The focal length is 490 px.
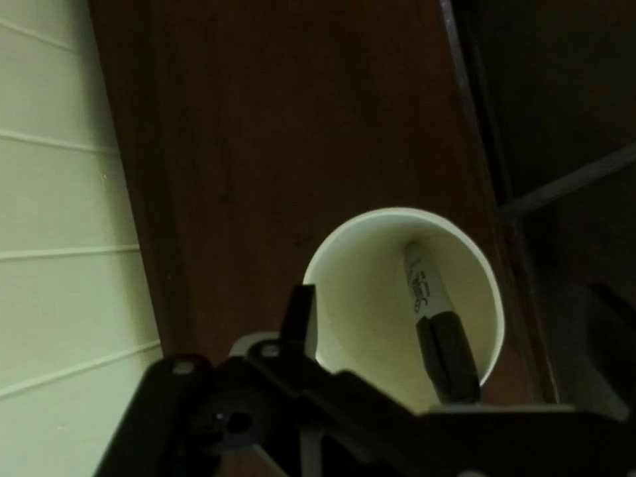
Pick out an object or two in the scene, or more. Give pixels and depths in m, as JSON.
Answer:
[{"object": "marker", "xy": [437, 322], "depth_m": 0.202}]

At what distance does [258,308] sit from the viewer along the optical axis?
36.1 centimetres

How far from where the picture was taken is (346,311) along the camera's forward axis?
0.237 m

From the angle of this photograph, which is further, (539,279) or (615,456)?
(539,279)

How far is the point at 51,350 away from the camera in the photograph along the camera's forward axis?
354mm

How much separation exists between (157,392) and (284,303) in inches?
9.89

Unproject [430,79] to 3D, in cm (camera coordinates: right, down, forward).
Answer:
(7.1, -10.0, 30.2)

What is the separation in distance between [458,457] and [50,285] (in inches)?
14.35

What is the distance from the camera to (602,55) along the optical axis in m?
0.483

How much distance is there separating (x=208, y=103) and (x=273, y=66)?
5.9 cm

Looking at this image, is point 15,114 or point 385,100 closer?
point 385,100

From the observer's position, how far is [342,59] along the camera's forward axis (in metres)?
0.326

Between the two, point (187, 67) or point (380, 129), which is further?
point (187, 67)

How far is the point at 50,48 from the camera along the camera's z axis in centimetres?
41.6

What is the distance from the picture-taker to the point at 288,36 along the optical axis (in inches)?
13.49

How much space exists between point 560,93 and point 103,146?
0.452m

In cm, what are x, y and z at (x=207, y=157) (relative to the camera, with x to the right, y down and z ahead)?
(-8.3, -6.1, 37.5)

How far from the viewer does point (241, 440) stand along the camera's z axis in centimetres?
11.7
